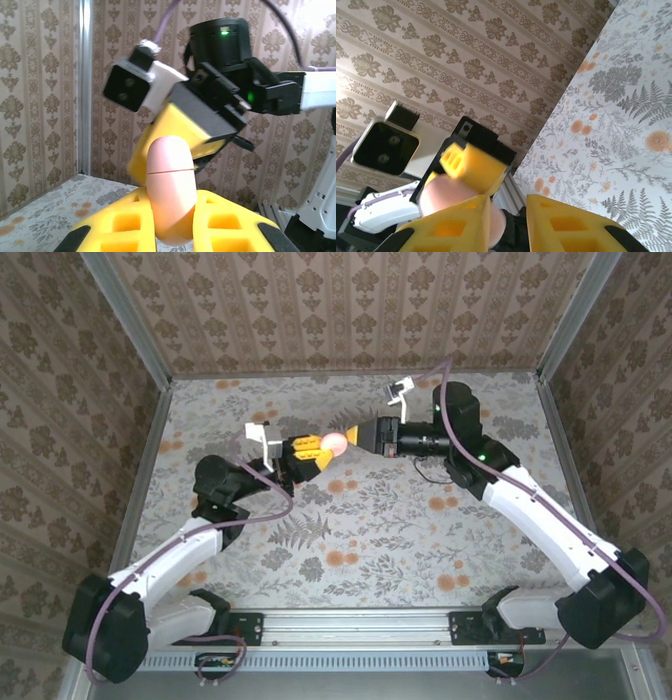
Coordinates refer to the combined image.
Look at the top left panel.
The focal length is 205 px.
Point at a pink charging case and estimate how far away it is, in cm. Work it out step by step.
Location: (171, 191)
Edge pixels: (147, 193), (196, 187)
Size in the image = sqrt((196 - 147)^2 + (193 - 187)^2) = 49 px
True size: about 1.9 cm
Distance = focal length * true size / size in the image = 205 * 1.9 / 49 = 7.9 cm
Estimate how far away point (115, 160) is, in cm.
86.6
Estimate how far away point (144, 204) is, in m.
0.07
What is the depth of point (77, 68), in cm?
79.8
